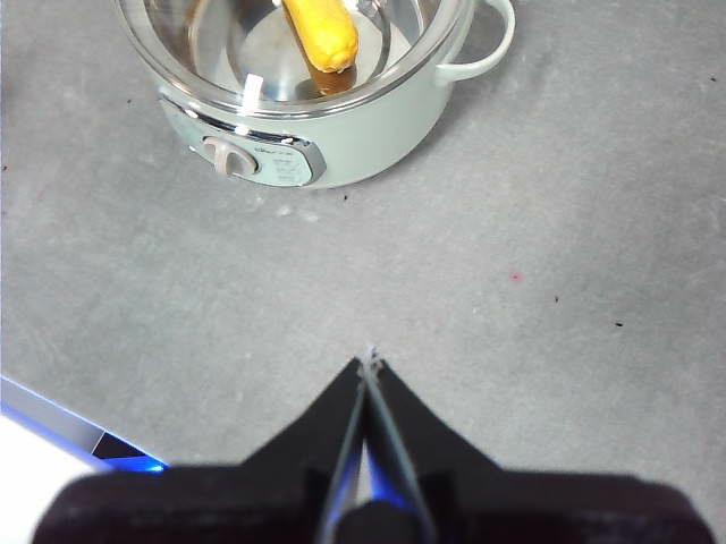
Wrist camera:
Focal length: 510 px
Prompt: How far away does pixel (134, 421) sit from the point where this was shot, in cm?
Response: 40.2 cm

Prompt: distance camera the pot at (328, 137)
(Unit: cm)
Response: 33.2 cm

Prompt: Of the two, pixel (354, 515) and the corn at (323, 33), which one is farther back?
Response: the corn at (323, 33)

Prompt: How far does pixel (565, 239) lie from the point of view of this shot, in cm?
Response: 42.8 cm

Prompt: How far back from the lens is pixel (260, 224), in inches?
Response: 17.1 in

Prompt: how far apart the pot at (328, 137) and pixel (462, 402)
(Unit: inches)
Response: 8.9 in

